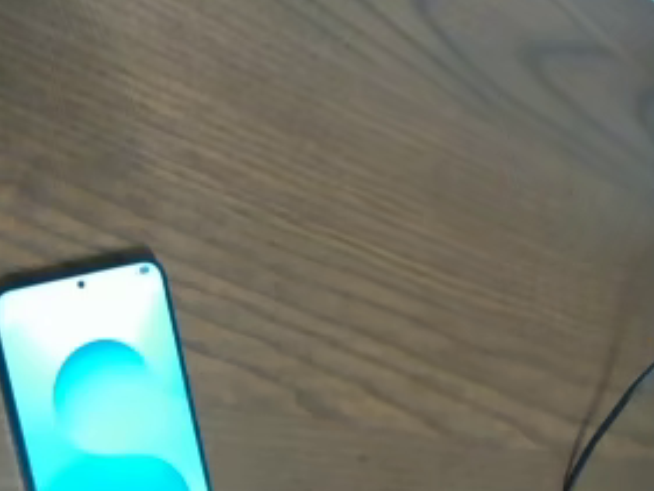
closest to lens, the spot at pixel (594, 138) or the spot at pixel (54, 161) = The spot at pixel (54, 161).
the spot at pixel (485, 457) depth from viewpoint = 44.5 centimeters.
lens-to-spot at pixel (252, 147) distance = 35.7 centimeters.
